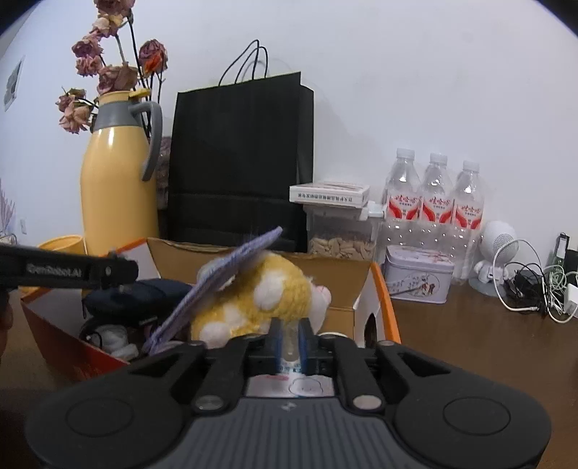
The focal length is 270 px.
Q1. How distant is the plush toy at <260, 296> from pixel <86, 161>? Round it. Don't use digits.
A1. thirty-seven centimetres

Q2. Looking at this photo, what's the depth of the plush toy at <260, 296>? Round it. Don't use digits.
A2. eighteen centimetres

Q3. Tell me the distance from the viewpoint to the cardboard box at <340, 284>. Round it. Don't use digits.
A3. thirty-two centimetres

